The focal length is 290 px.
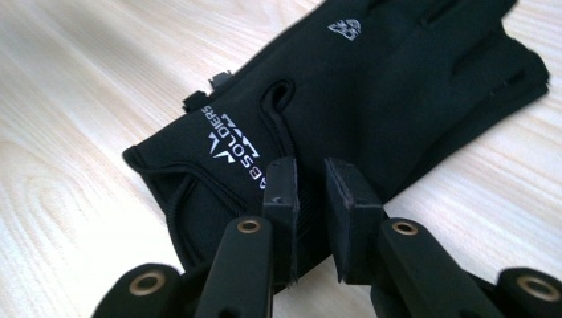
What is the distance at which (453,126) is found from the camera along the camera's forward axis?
0.11 meters

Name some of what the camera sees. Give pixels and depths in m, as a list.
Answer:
- black fabric glove (371, 100): 0.106 m

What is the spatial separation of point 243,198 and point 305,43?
0.231 ft

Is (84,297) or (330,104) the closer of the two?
(330,104)

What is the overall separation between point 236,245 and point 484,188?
120mm

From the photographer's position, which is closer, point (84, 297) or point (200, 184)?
point (200, 184)

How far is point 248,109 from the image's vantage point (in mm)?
103

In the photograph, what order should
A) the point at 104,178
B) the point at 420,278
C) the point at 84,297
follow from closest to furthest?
the point at 420,278
the point at 84,297
the point at 104,178

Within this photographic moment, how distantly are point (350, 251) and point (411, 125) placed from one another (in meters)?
0.06

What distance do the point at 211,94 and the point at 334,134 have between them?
0.07 metres

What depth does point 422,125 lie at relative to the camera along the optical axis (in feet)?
0.34

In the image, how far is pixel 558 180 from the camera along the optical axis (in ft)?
0.41

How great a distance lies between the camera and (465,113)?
10.8cm

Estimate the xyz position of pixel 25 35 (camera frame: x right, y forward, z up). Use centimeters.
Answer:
(-19.2, 21.6, 9.3)

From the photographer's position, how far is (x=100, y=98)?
0.18 m

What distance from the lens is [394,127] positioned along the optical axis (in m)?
0.10

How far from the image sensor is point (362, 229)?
2.71 inches

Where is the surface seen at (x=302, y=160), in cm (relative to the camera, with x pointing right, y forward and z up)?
(0.7, 9.7, -0.1)
